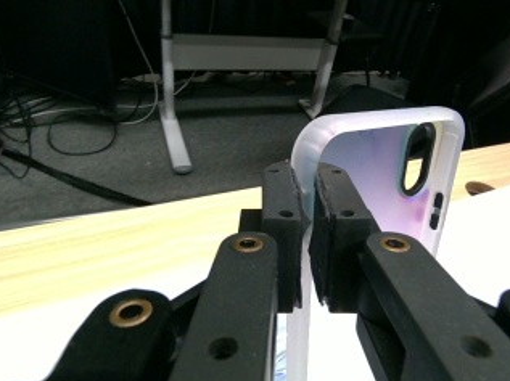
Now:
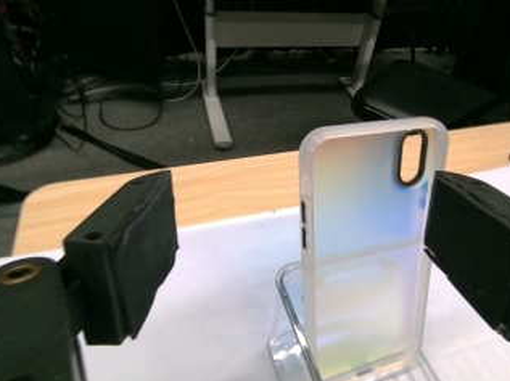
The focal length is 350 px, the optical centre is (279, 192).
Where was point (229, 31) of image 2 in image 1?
[187, 53]
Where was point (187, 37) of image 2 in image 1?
[143, 59]
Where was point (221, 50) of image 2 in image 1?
[179, 72]
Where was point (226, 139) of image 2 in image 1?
[185, 163]
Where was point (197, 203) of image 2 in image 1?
[150, 251]
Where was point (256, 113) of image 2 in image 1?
[216, 135]
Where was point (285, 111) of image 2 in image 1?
[246, 133]
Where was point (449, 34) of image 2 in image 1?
[400, 59]
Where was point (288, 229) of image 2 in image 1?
hidden
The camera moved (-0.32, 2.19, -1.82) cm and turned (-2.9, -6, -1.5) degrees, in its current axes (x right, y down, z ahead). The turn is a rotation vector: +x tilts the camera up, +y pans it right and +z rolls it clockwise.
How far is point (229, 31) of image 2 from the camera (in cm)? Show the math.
Match in image 1: (187, 53)
Lens distortion: small
With the camera's turn undone = (187, 53) rotated by (2.9, 6, 1.5) degrees = (228, 33)
Parallax in y = 33 - 31 = 2 px, too small to triangulate
Depth by eye ≈ 142.5 cm
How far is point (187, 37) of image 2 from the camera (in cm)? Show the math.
Match in image 1: (143, 59)
Lens distortion: small
With the camera's turn undone = (143, 59) rotated by (2.9, 6, 1.5) degrees = (185, 40)
Parallax in y = 40 - 37 = 3 px, too small to triangulate
Depth by eye ≈ 169.2 cm
